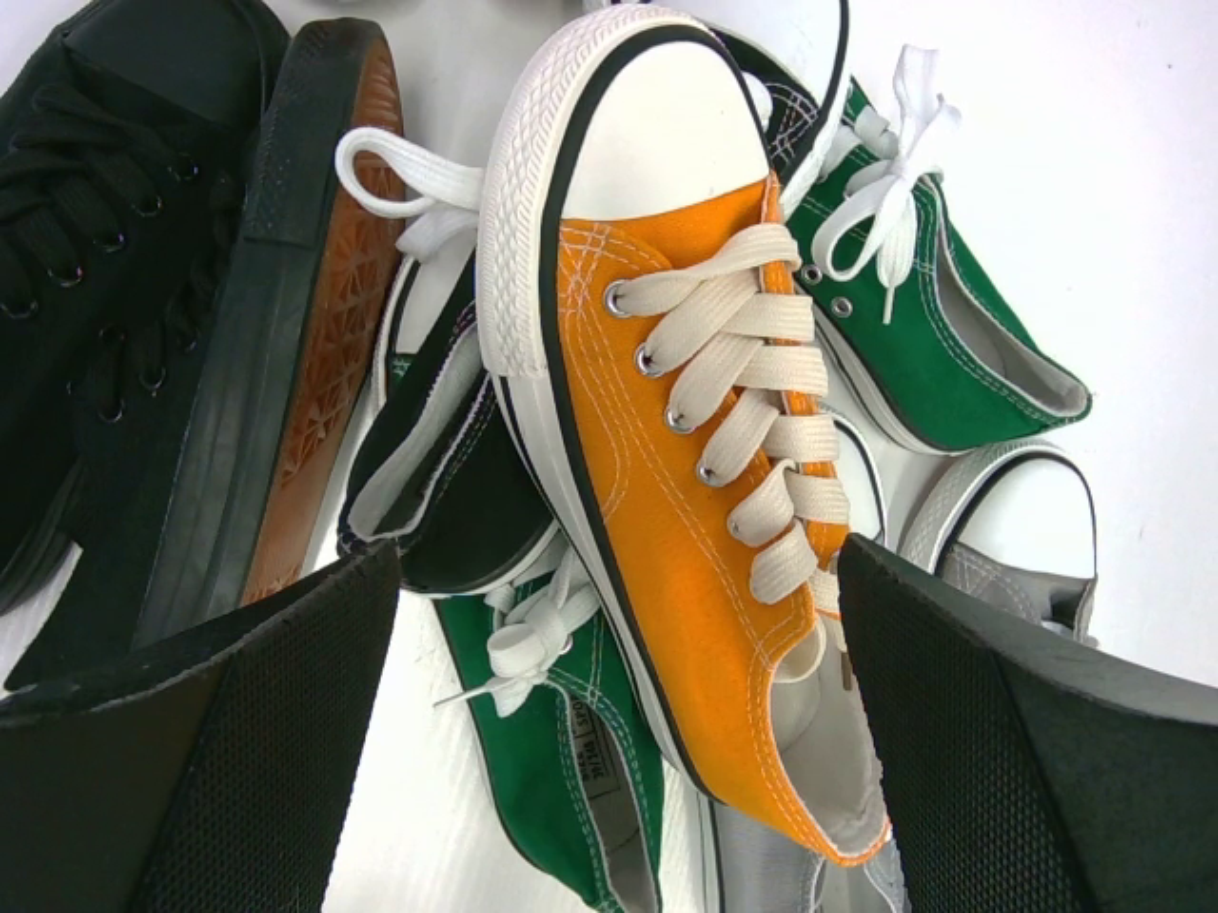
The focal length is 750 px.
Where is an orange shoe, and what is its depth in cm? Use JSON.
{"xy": [644, 331], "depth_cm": 18.3}
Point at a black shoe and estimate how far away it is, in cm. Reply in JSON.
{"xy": [200, 531], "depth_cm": 20.8}
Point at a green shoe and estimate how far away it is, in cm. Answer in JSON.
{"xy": [937, 352], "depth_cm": 28.6}
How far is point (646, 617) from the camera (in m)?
0.214
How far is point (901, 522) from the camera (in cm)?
33.8
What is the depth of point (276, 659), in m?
0.098
